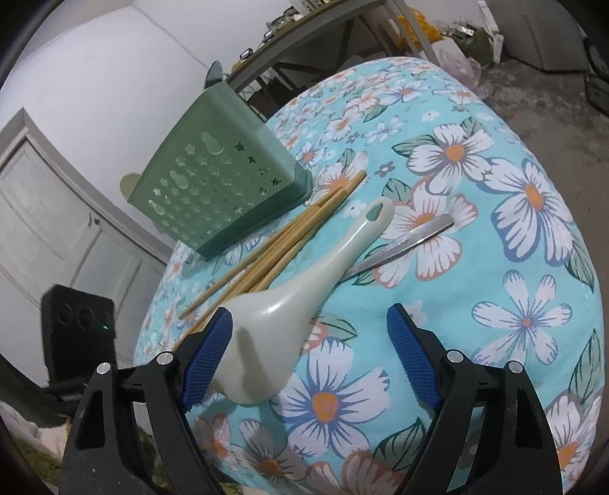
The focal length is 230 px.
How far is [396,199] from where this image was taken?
0.145 metres

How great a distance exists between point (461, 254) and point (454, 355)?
5.2 centimetres

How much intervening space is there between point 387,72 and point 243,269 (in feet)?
1.271

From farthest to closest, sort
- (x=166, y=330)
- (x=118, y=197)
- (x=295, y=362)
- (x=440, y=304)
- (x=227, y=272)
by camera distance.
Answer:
(x=118, y=197) → (x=166, y=330) → (x=227, y=272) → (x=295, y=362) → (x=440, y=304)

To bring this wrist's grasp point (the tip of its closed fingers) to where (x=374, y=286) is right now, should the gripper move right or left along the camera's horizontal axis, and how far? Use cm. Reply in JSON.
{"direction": "right", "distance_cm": 3.3}

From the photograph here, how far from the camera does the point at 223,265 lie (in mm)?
248

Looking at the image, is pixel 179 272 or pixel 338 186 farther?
pixel 179 272

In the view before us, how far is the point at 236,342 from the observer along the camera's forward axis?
0.406 feet

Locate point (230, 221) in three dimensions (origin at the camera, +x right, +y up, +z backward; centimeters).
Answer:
(-9.0, 3.3, -25.1)

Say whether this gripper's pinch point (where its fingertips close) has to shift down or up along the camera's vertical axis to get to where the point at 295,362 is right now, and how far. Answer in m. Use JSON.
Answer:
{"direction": "down", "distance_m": 0.026}

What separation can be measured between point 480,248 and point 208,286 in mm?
249

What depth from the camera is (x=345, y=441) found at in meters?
0.083

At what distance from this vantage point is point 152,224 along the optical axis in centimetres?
125.2

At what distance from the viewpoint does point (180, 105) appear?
1443 mm

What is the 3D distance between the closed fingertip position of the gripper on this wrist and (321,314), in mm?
5

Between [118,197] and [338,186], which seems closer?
[338,186]

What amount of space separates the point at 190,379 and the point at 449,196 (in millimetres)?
156

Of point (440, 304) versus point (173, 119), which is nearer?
point (440, 304)

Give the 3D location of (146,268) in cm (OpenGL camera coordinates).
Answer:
(-119.6, -12.9, -139.0)

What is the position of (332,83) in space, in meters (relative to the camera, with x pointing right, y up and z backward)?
(0.046, 0.354, -0.404)

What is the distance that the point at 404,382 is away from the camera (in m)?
0.084

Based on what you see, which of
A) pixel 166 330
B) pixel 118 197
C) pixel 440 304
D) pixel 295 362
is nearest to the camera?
pixel 440 304

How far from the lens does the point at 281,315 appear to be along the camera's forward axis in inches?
4.93

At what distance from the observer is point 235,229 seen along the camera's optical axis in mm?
259

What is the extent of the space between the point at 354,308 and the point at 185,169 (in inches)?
7.84

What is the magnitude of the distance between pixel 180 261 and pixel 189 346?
34.6 cm

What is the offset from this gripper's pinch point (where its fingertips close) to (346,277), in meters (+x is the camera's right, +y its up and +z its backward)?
(0.019, 0.021, -0.007)
